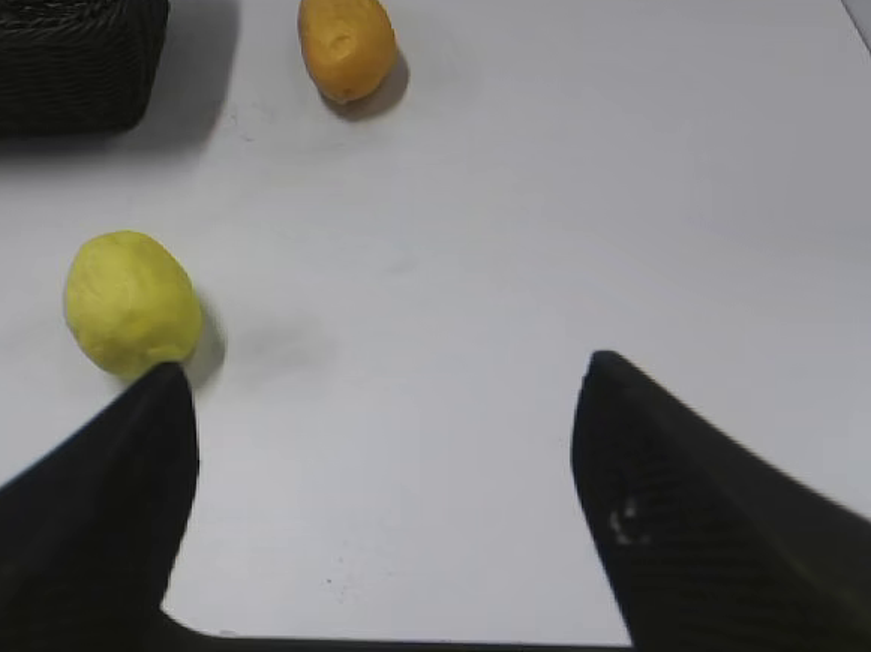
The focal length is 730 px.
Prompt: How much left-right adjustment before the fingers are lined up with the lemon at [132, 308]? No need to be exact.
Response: left by 111 millimetres

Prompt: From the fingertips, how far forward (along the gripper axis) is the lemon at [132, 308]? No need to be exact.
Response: ~198 millimetres

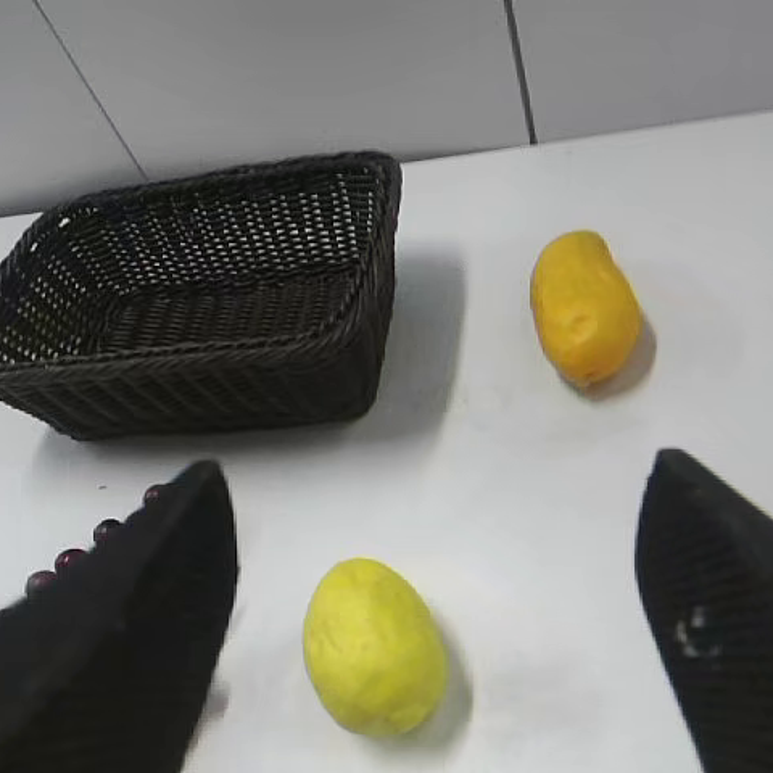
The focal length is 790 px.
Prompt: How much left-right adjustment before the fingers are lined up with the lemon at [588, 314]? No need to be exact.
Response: right by 89 millimetres

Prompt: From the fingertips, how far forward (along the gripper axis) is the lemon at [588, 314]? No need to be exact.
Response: ~310 millimetres

